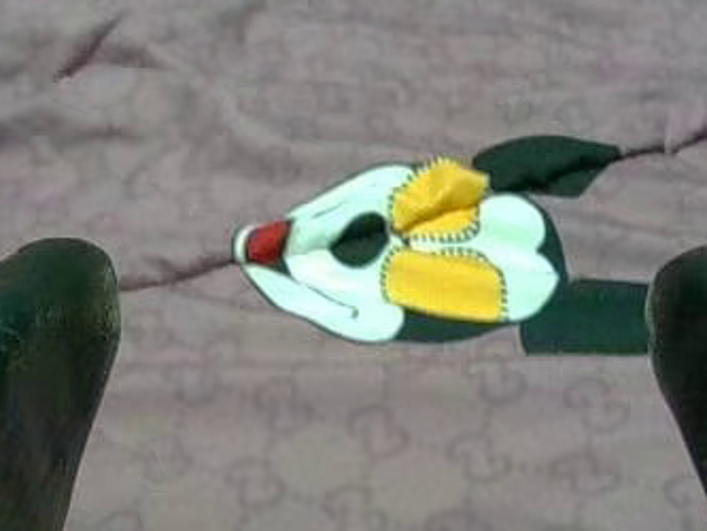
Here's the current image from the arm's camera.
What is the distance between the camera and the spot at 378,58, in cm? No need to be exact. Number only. 37
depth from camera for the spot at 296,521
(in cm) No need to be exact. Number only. 21
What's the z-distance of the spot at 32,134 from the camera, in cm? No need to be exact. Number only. 34
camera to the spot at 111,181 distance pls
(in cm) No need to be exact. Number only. 32
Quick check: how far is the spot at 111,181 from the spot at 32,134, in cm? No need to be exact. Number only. 5
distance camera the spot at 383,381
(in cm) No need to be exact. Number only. 24
